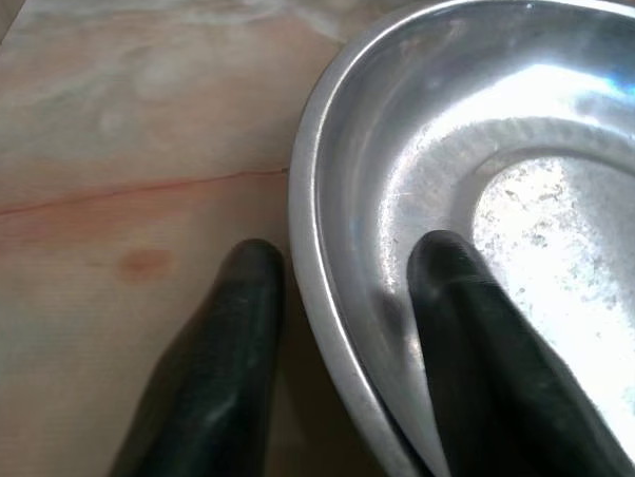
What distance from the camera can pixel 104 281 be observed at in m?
0.11

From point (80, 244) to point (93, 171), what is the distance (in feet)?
0.08

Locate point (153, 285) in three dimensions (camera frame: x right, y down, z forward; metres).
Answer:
(-0.041, 0.012, 0.107)

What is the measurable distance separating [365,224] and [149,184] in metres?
0.06

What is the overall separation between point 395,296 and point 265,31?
0.13m

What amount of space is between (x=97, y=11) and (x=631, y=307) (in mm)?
211

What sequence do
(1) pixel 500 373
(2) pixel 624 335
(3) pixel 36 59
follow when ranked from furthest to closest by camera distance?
(3) pixel 36 59 > (2) pixel 624 335 > (1) pixel 500 373

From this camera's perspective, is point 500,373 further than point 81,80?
No

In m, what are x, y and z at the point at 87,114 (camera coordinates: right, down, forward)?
(-0.073, -0.039, 0.134)

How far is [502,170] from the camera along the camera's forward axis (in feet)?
0.47

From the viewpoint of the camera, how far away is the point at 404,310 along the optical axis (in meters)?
0.11

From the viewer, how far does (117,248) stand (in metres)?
0.11

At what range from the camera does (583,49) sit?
5.84 inches

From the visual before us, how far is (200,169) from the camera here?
0.13 metres

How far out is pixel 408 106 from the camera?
131 millimetres

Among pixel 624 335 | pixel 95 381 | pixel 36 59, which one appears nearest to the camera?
pixel 95 381

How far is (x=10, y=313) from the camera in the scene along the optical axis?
9.8 centimetres

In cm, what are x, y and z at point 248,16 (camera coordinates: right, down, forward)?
(-2.9, -9.4, 17.8)

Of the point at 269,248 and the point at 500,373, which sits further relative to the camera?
the point at 269,248

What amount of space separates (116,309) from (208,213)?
3.5 centimetres

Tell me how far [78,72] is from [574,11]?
169 millimetres

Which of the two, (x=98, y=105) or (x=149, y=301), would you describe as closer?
(x=149, y=301)

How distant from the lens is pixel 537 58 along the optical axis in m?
0.15
